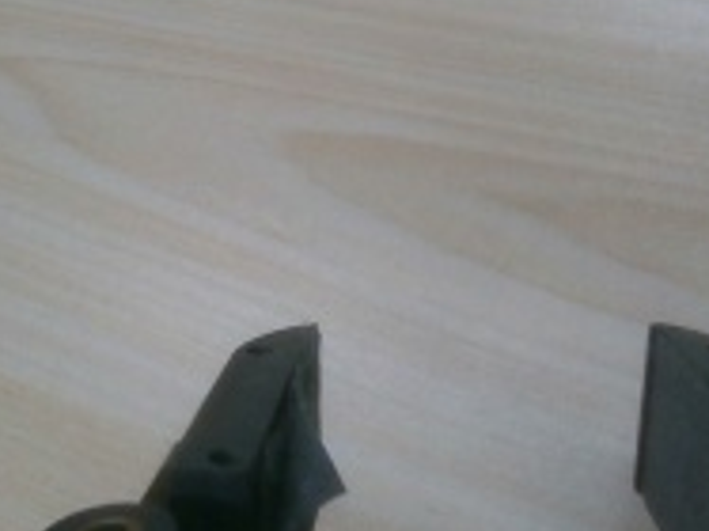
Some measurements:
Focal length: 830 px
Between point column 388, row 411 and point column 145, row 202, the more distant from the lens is point column 145, row 202.
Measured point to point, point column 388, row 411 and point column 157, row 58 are 10.5 centimetres apart.
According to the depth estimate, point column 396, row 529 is 13.1 centimetres from the camera.
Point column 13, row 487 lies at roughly 15.4 centimetres from the camera.
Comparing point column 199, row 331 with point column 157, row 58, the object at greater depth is point column 157, row 58.
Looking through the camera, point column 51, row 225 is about 18.2 centimetres away.
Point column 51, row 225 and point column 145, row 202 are 2.2 centimetres apart.
